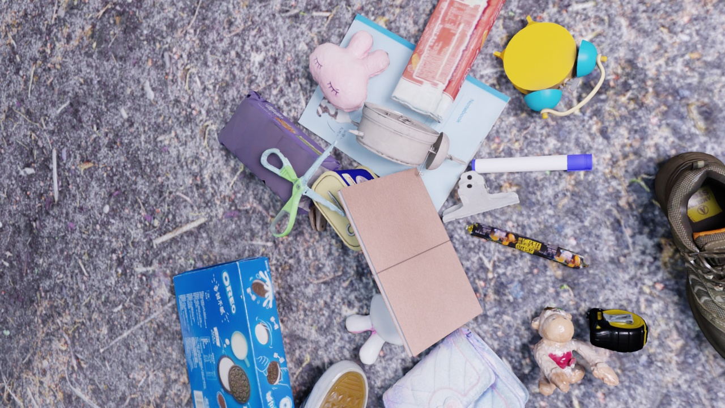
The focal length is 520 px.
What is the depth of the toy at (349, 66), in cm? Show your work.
Edges: (328, 101), (386, 51)
True size ≈ 10.5 cm
Apparent size = √((386 − 328)² + (101 − 51)²) = 77 px
Depth = focal length × true size ÷ apparent size = 520 × 10.5 ÷ 77 = 70.9 cm
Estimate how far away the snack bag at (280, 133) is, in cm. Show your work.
Edges: (233, 113), (303, 174)
True size ≈ 13.6 cm
Apparent size = √((303 − 233)² + (174 − 113)²) = 93 px
Depth = focal length × true size ÷ apparent size = 520 × 13.6 ÷ 93 = 76.0 cm
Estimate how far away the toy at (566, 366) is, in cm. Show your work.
Edges: (550, 307), (550, 394)
True size ≈ 10.4 cm
Apparent size = 394 − 307 = 87 px
Depth = focal length × true size ÷ apparent size = 520 × 10.4 ÷ 87 = 62.2 cm
